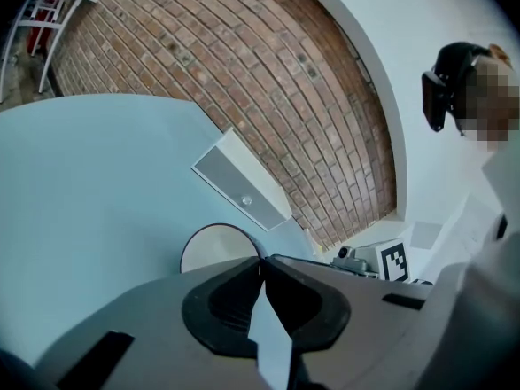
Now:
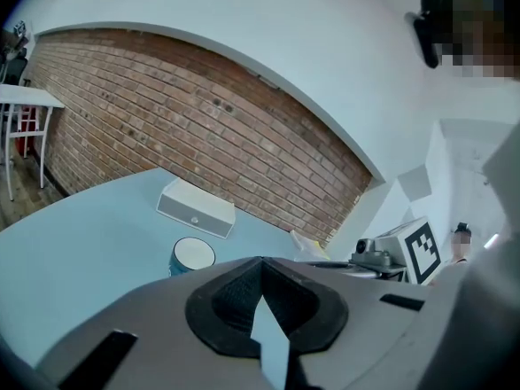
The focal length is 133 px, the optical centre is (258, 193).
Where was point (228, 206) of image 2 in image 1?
[280, 191]
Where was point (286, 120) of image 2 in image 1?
[361, 118]
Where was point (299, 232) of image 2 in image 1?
[311, 233]
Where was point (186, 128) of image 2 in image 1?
[250, 68]
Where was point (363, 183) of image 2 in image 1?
[385, 211]
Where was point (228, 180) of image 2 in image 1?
[273, 153]
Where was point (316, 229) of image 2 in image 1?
[326, 235]
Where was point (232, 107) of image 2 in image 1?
[316, 73]
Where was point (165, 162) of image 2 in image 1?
[204, 99]
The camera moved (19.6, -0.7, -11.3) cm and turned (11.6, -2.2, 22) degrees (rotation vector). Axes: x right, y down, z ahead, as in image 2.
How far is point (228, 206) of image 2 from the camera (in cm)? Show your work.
Match in image 1: (280, 191)
Lens distortion: small
With the camera's turn undone = (280, 191) rotated by (-11.6, 2.2, -22) degrees = (288, 208)
Parallax in x = 288 - 228 = 60 px
Pixels from centre = 288 - 258 = 30 px
Depth = (focal length · move right - pixels from centre · move ahead) / parallax = (133 · 19.6 - 30 · (-11.3)) / 60 = (2606.8 - (-339)) / 60 = 2945.8 / 60 = 49.1 cm
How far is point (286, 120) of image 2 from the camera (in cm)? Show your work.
Match in image 1: (361, 118)
Lens distortion: too large to triangulate
Depth by eye ≈ 64.6 cm
